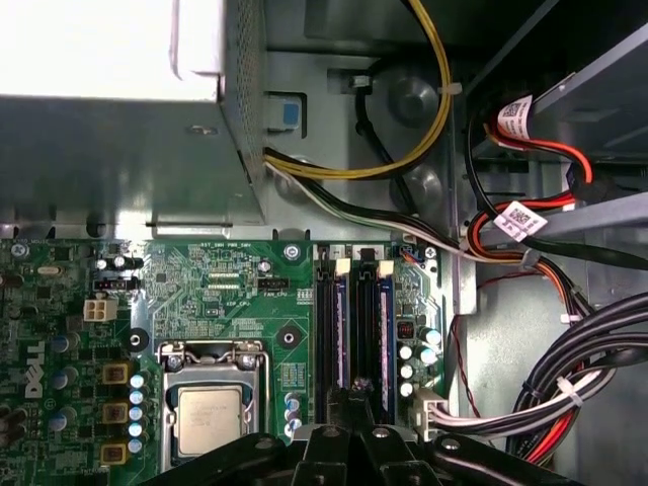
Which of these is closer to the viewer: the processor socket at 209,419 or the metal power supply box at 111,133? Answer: the metal power supply box
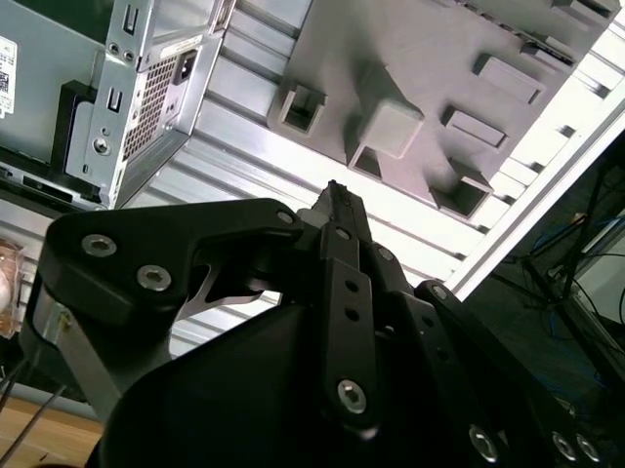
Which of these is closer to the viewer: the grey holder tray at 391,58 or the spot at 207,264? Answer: the spot at 207,264
